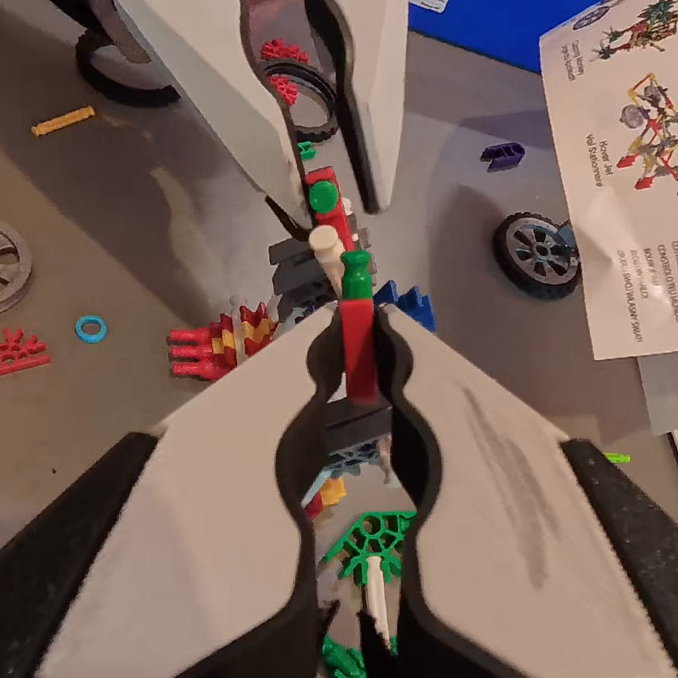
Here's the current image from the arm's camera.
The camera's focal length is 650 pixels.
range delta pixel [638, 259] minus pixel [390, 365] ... 6.1 centimeters
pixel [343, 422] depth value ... 15.0 centimeters
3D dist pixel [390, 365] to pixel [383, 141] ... 5.9 centimeters
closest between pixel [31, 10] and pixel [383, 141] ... Pixel [383, 141]
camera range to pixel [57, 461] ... 20.0 centimeters
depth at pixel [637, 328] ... 17.5 centimeters
